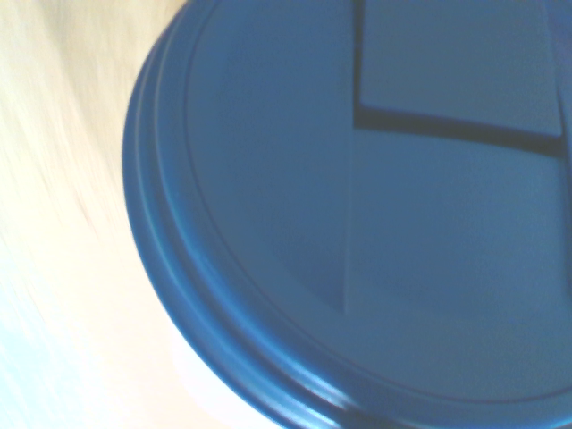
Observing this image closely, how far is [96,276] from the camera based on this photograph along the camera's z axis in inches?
9.34
